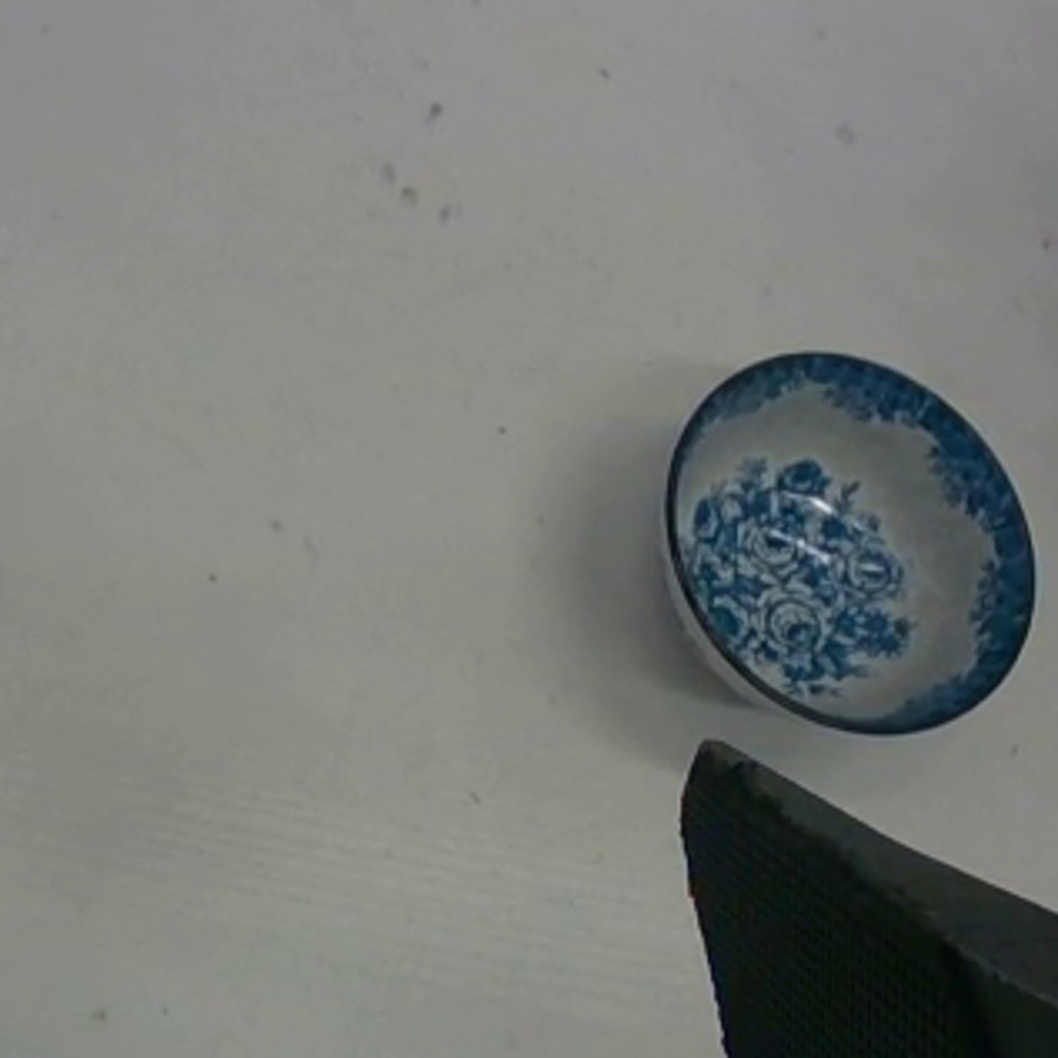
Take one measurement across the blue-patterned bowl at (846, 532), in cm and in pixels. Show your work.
True span ≈ 11.4 cm
Opposite edges: (849, 358), (849, 729)
Apparent span = 729 - 358 = 371 px
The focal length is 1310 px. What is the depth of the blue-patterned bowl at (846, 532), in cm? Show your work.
Distance = focal length * true span / apparent span = 1310 * 11.4 / 371 = 40.3 cm
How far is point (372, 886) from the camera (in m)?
0.377
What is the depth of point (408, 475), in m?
0.416
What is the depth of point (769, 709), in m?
0.403
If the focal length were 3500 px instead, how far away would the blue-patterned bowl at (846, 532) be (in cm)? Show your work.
Distance = focal length * true span / apparent span = 3500 * 11.4 / 371 = 107.5 cm
